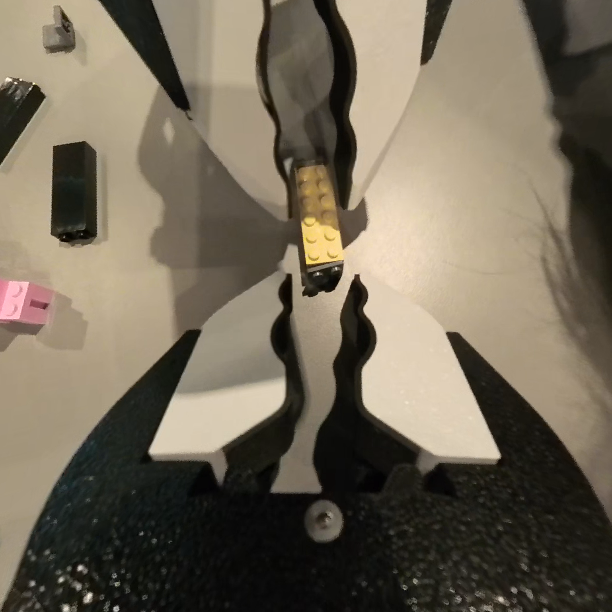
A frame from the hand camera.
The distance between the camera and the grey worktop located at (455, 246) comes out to 14.8 cm.
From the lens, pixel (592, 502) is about 5.4 cm away.
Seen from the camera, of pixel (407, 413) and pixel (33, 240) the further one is pixel (33, 240).
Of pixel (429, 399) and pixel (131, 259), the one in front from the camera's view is pixel (429, 399).
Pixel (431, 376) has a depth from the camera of 7.9 cm.
